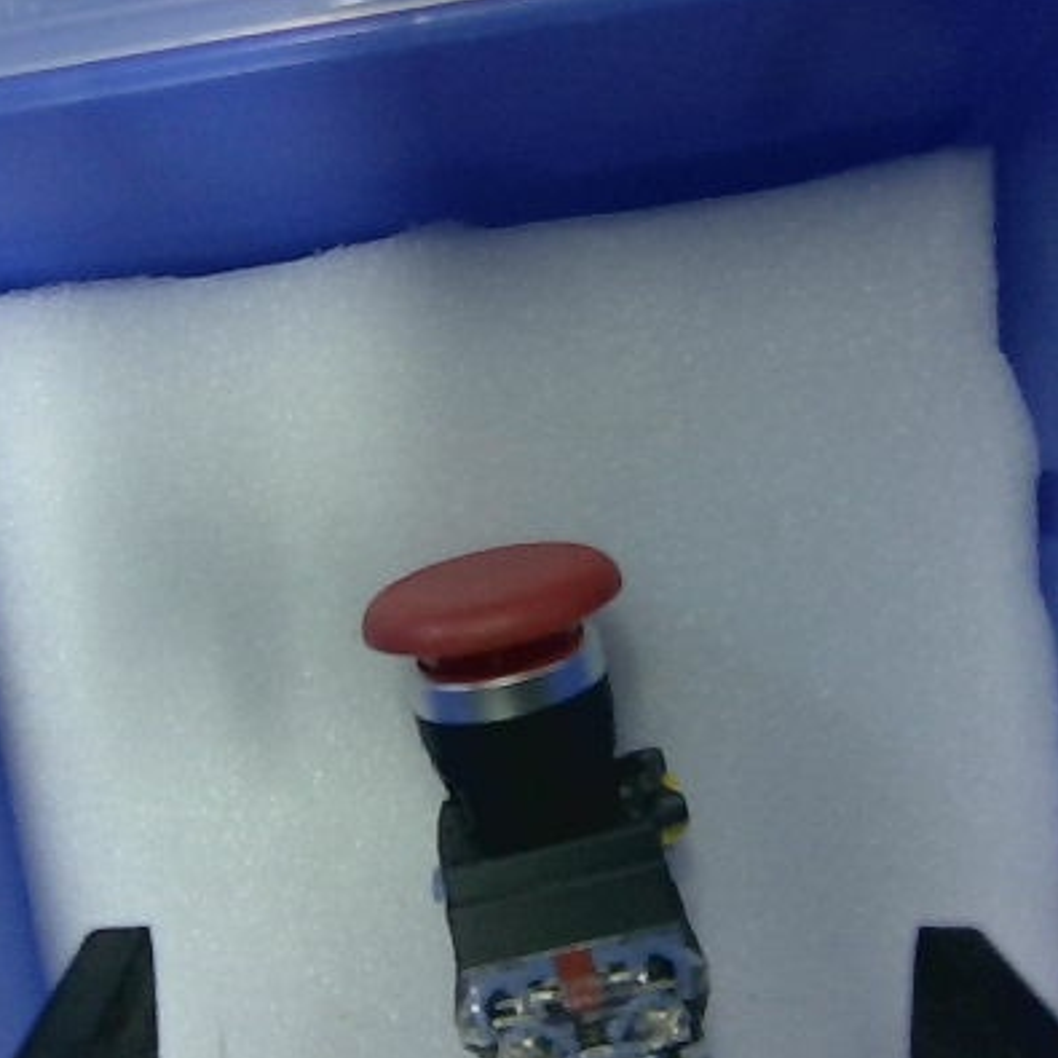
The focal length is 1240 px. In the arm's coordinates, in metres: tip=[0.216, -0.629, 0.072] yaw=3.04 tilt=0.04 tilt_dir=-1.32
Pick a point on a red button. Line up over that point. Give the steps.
Red button: at (486, 614)
Going straight down, the gripper lands at: (539, 902)
Gap right in the image ≈ -0.006 m
Gap up in the image ≈ 0.043 m
Image right, in the arm's axes = (cos(yaw), sin(yaw)) = (cos(3.04), sin(3.04)) = (-0.995, 0.101)
Image up, in the arm's axes = (-sin(yaw), cos(yaw)) = (-0.101, -0.995)
Move = gap right × image right + gap up × image up = -0.006 × (-0.995, 0.101) + 0.043 × (-0.101, -0.995) = (0.002, -0.043) m
New position = tip + move = (0.216, -0.629) + (0.002, -0.043) = (0.218, -0.672) m
Length of the move = √(0.002² + (-0.043)²) = 0.043 m
Lined up to begin with (within 0.02 m)? 0.043 ≥ 0.02, so no
